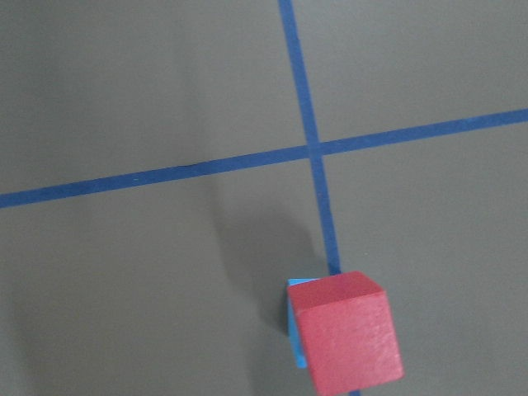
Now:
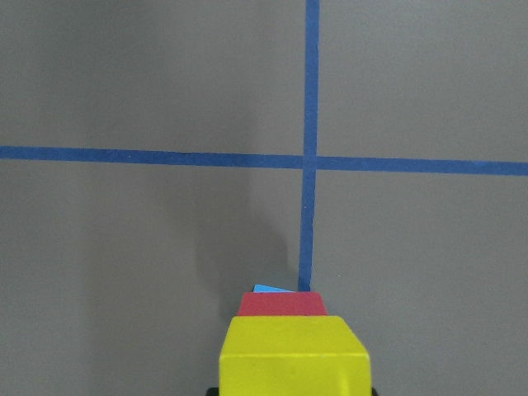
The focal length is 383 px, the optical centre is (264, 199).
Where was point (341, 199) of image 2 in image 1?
[352, 179]
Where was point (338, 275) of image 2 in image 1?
[364, 253]
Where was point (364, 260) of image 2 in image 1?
[385, 233]
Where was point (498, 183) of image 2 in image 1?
[493, 134]
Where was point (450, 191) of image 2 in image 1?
[451, 151]
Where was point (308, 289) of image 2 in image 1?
[339, 273]
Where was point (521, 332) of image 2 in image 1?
out of view
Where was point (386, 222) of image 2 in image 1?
[398, 192]
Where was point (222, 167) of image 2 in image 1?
[230, 172]
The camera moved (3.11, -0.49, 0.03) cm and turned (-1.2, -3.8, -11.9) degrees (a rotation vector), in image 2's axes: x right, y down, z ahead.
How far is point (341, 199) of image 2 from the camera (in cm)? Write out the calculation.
In image 1: (352, 179)
Lens distortion: small
With the camera's turn undone = (352, 179) rotated by (1.2, 3.8, 11.9) degrees = (382, 192)
Parallax in x = 382 - 341 = 41 px
Pixels from centre = 382 - 264 = 118 px
Depth = (focal length * move right - pixels from centre * move ahead) / parallax = (383 * 3.11 - 118 * 0.03) / 41 = (1191.13 - 3.54) / 41 = 1187.59 / 41 = 29.0 cm
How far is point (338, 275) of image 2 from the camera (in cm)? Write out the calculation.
In image 1: (364, 253)
Lens distortion: small
With the camera's turn undone = (364, 253) rotated by (1.2, 3.8, 11.9) degrees = (378, 268)
Parallax in x = 378 - 338 = 40 px
Pixels from centre = 378 - 264 = 114 px
Depth = (focal length * move right - pixels from centre * move ahead) / parallax = (383 * 3.11 - 114 * 0.03) / 40 = (1191.13 - 3.42) / 40 = 1187.71 / 40 = 29.7 cm
